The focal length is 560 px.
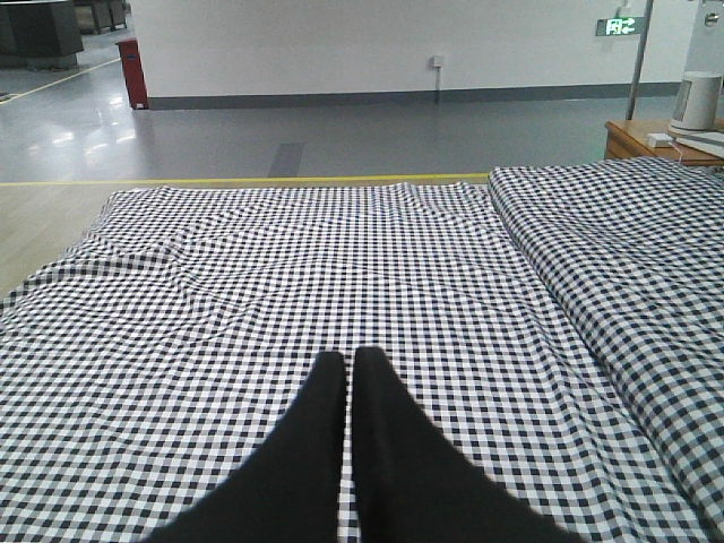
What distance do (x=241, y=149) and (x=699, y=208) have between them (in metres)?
2.960

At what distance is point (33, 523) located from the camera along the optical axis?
0.596 metres

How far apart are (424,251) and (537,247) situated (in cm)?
22.0

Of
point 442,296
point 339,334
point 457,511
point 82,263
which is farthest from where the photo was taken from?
point 82,263

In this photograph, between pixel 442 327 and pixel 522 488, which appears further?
pixel 442 327

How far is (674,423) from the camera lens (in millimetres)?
639

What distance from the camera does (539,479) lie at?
25.07 inches

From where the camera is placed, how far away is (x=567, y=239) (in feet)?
3.430

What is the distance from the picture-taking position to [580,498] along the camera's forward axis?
609 millimetres

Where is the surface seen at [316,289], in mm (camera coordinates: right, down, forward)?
(-61, 77, 1031)

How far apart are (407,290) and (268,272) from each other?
27.7 centimetres

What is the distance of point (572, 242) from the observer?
102.5 centimetres

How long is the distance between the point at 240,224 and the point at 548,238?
67.8cm

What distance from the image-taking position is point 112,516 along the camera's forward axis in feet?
1.986

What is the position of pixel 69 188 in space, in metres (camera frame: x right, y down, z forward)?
(-1.535, -0.326, 3.094)

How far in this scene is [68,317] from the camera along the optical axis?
949mm

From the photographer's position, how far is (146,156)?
3613mm

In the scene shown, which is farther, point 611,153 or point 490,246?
point 611,153

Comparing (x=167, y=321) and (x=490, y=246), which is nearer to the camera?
(x=167, y=321)

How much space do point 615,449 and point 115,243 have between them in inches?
39.87

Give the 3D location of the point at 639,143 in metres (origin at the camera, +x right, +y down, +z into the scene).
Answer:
(0.919, -0.331, 1.784)

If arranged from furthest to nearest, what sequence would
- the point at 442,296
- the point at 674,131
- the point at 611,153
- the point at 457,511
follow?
the point at 611,153 > the point at 674,131 > the point at 442,296 > the point at 457,511

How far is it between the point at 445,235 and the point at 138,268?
2.095ft
